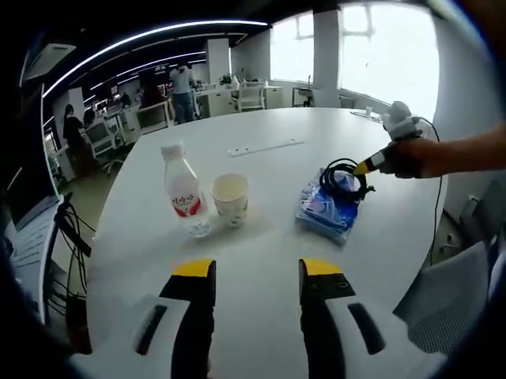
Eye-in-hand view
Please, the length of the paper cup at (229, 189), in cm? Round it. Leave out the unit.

10

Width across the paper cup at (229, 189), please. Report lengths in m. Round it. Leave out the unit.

0.05

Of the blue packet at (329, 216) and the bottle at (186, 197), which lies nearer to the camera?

bottle

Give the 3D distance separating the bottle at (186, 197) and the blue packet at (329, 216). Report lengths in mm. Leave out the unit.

239

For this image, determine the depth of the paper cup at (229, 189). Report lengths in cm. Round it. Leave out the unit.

30

